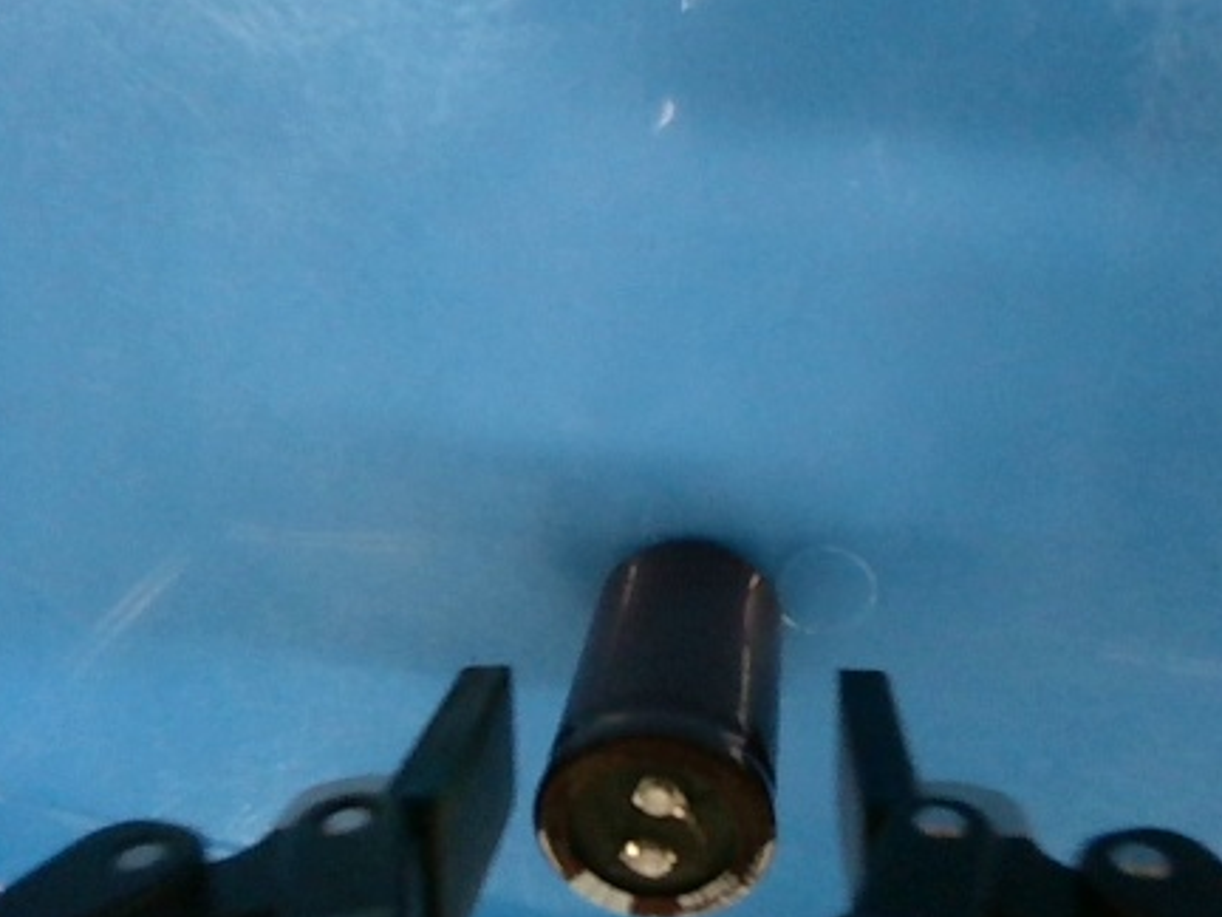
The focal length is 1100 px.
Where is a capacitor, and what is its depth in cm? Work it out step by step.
Location: (666, 706)
Edges: (559, 726), (777, 730)
Size in pixels = √((777 - 559)² + (730 - 726)²) = 218 px
Actual size ≈ 2.7 cm
Distance from the camera = focal length · actual size / size in pixels = 1100 · 2.7 / 218 = 13.6 cm
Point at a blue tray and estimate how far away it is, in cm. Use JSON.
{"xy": [1014, 227], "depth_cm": 15.1}
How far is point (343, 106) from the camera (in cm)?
14.9
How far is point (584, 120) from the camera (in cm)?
14.8
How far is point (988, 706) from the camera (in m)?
0.180
